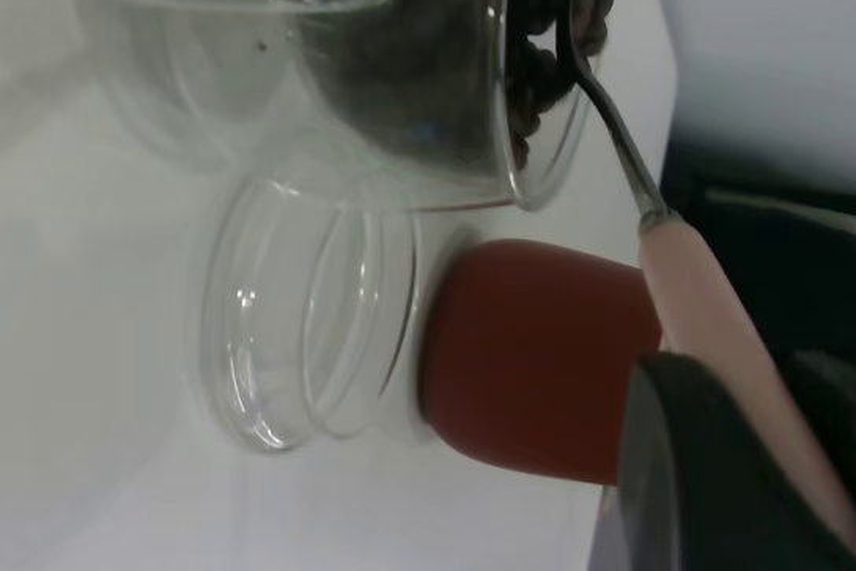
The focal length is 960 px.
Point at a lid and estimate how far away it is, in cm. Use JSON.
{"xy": [306, 294], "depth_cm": 28.7}
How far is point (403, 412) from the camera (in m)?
0.379
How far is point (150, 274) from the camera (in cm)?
21.7
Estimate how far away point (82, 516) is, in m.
0.211
